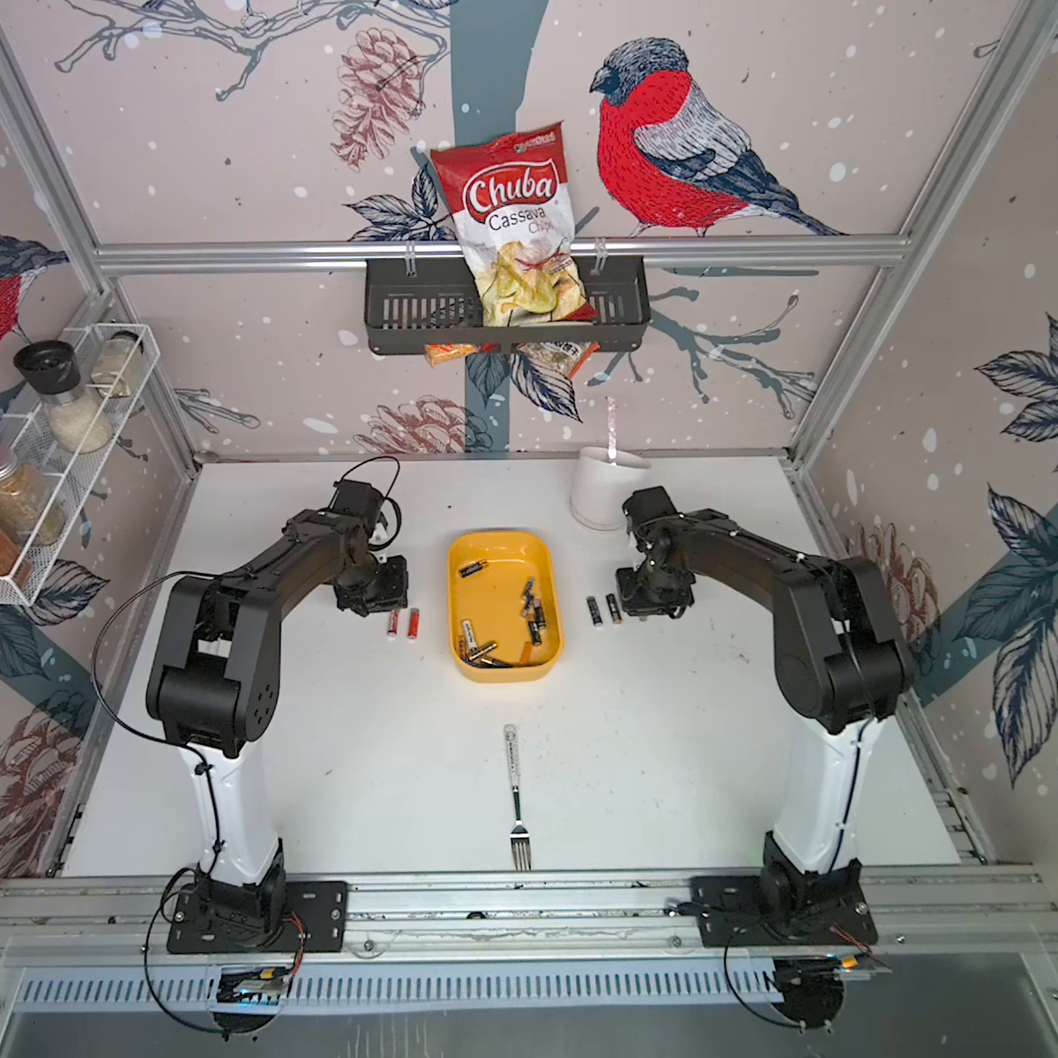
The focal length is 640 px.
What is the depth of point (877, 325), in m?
1.037
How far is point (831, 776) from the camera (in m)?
0.588
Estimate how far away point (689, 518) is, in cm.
77.2
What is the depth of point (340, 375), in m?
1.146
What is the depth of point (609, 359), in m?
1.152
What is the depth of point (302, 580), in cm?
64.1
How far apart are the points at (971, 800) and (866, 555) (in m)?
0.385
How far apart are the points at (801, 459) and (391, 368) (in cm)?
81.9
